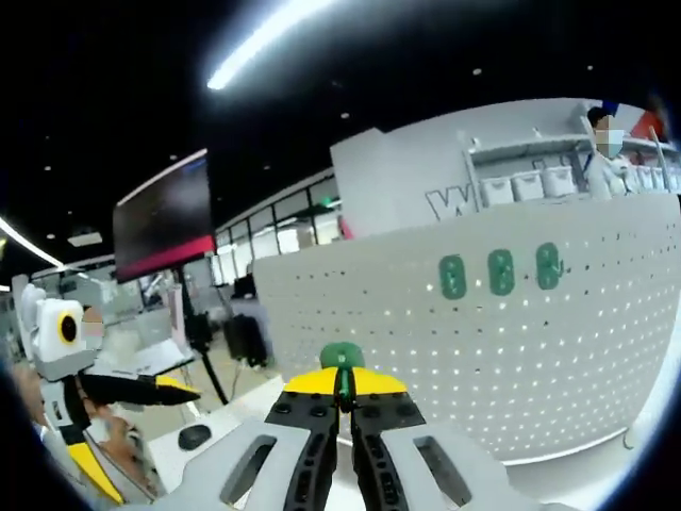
- What is the range offset of the spot at pixel <261, 231> behind the spot at pixel <422, 285>?
(1) 9.63 metres (2) 4.78 metres (3) 6.79 metres (4) 13.66 metres
- (2) 4.78 metres
- Of the two, the spot at pixel <192, 335> and the spot at pixel <492, 364>, which one is farther back?
(1) the spot at pixel <492, 364> (2) the spot at pixel <192, 335>
- (2) the spot at pixel <192, 335>
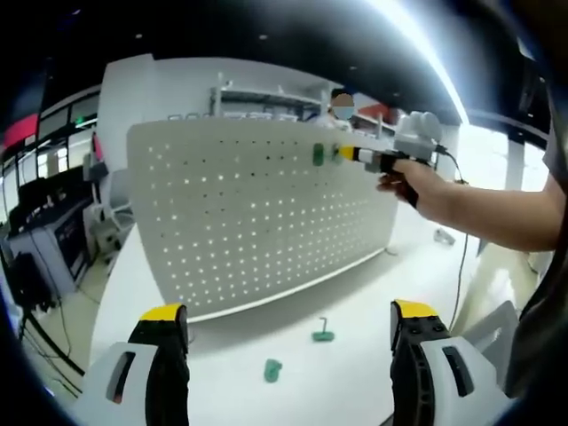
- What is the range offset of the spot at pixel <327, 120> behind the spot at pixel <253, 137>?
(1) 1.32 metres (2) 0.86 metres (3) 2.03 metres
- (1) 1.32 metres
- Of the two, the spot at pixel <376, 141> and the spot at pixel <424, 138>, which one is farther back?
(1) the spot at pixel <424, 138> (2) the spot at pixel <376, 141>
- (2) the spot at pixel <376, 141>
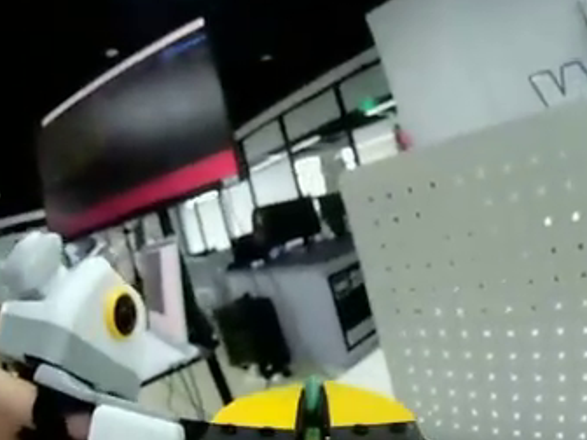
- What is the range offset of the spot at pixel <343, 357> behind the spot at pixel <163, 100>?
(1) 0.77 metres (2) 1.17 metres (3) 1.77 metres (4) 2.68 metres
- (3) 1.77 metres
- Of the two, the spot at pixel <556, 334> and the spot at pixel <420, 95>, which one is farther back?
(1) the spot at pixel <420, 95> (2) the spot at pixel <556, 334>
- (1) the spot at pixel <420, 95>
